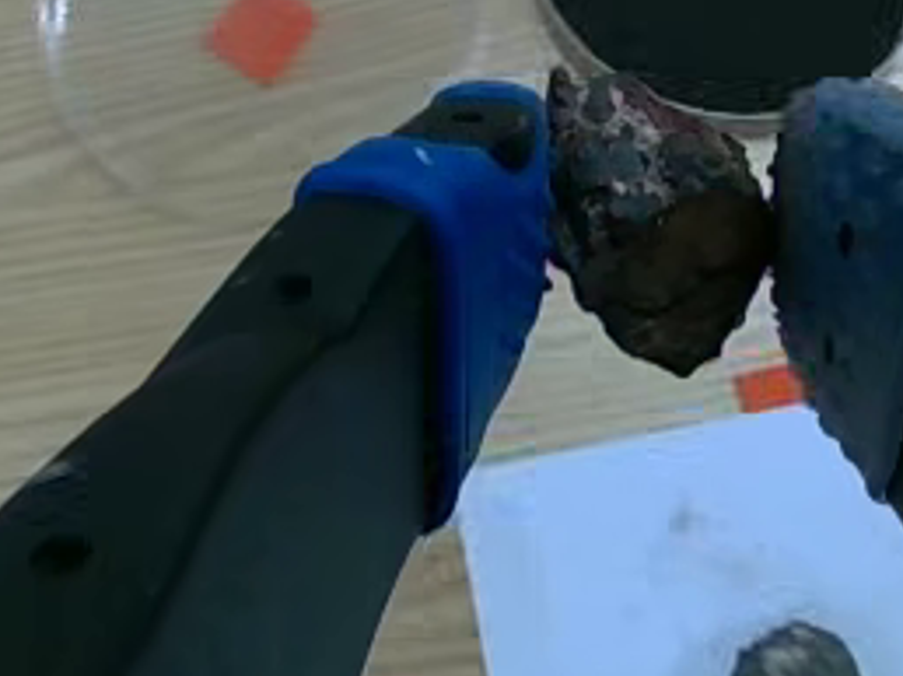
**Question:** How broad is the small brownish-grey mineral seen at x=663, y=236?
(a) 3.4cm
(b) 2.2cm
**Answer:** (b)

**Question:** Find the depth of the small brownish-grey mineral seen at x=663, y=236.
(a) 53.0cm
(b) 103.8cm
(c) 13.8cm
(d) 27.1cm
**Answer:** (c)

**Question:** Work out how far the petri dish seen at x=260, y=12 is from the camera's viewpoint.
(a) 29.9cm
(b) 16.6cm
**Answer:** (a)

